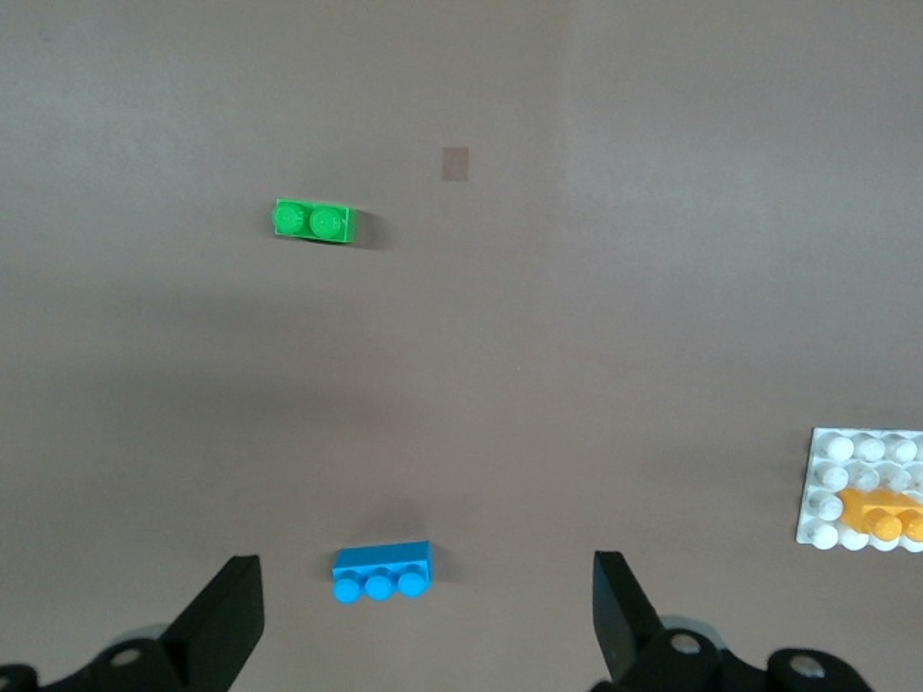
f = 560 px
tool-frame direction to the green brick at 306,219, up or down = up
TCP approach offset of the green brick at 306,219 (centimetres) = 33.7
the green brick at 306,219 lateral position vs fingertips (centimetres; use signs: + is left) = 13.0
